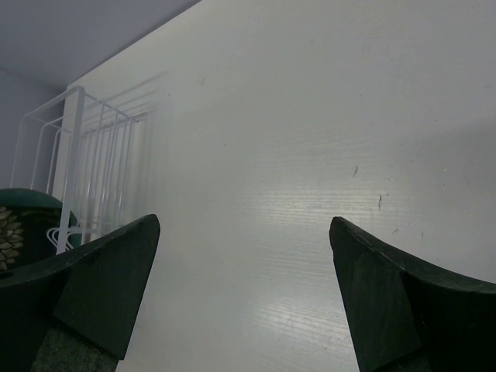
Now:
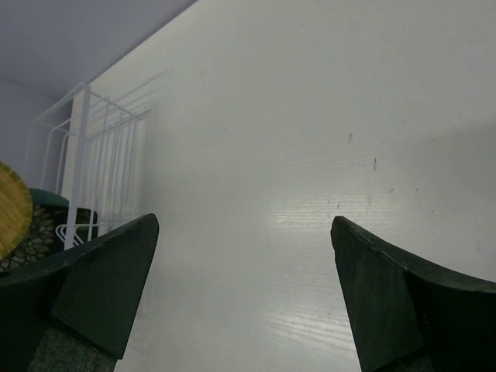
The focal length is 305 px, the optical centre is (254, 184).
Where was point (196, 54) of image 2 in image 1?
[196, 58]
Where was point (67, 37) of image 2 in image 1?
[60, 31]
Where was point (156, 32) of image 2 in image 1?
[154, 29]
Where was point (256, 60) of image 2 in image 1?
[258, 70]
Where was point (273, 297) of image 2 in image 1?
[270, 316]
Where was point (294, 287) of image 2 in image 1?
[292, 309]
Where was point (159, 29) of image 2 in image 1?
[157, 26]
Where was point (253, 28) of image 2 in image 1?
[257, 36]
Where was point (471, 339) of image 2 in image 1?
on the gripper
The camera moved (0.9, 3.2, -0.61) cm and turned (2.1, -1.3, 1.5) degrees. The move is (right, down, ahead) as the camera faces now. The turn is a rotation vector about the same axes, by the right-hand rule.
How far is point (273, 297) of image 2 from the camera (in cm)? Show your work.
Match in image 1: (270, 316)
Lens distortion: small
Corrected for the turn = (270, 316) rotated by (-2.1, 1.3, -1.5) degrees = (281, 329)
Shift in y = 329 - 297 = 32 px
Pixels from centre = 329 - 184 = 145 px
Depth = (focal length · move down - pixels from centre · move ahead) / shift = (305 · 3.2 - 145 · (-0.61)) / 32 = (976 - (-88.45)) / 32 = 1064.45 / 32 = 33.3 cm
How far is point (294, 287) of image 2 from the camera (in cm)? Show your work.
Match in image 1: (292, 309)
Lens distortion: small
Corrected for the turn = (292, 309) rotated by (-2.1, 1.3, -1.5) degrees = (303, 322)
Shift in y = 322 - 287 = 35 px
Pixels from centre = 322 - 184 = 138 px
Depth = (focal length · move down - pixels from centre · move ahead) / shift = (305 · 3.2 - 138 · (-0.61)) / 35 = (976 - (-84.18)) / 35 = 1060.18 / 35 = 30.3 cm
